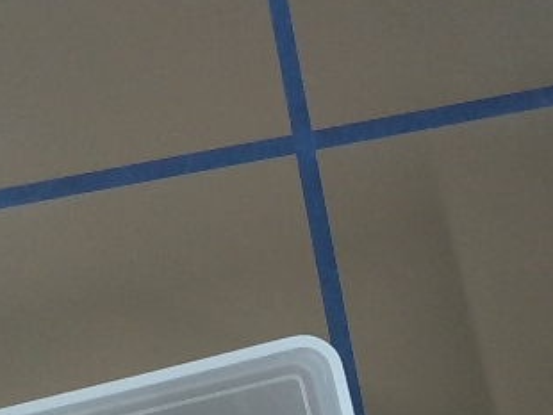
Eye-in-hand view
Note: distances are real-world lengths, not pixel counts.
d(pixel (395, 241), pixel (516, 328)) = 7 centimeters
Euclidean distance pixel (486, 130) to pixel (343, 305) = 11 centimeters
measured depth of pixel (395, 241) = 41 centimeters
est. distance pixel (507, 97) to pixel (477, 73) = 2 centimeters
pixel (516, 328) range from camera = 40 centimeters
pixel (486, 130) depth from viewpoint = 42 centimeters
